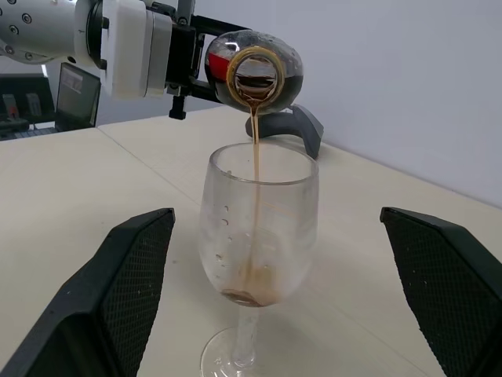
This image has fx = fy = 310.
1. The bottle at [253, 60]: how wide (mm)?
58
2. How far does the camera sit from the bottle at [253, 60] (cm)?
16.3
